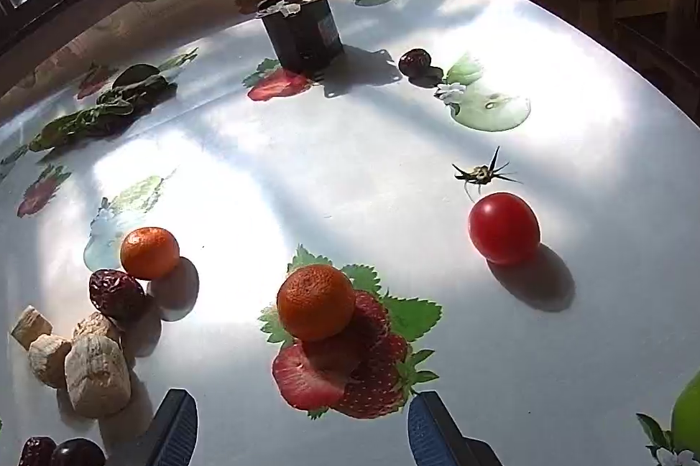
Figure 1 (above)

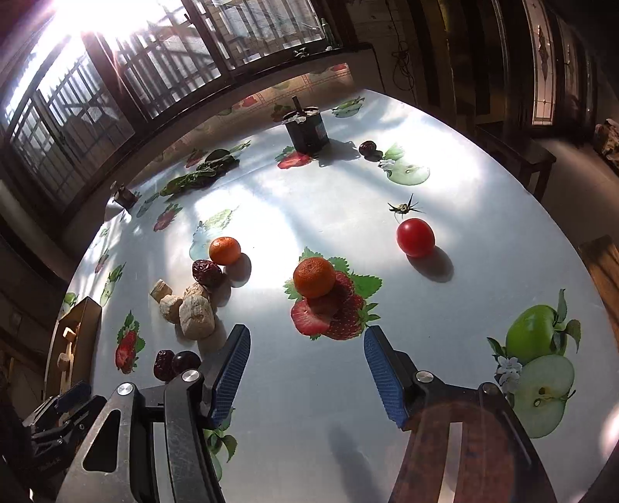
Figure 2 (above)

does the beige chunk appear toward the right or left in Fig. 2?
left
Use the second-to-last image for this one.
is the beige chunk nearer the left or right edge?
left
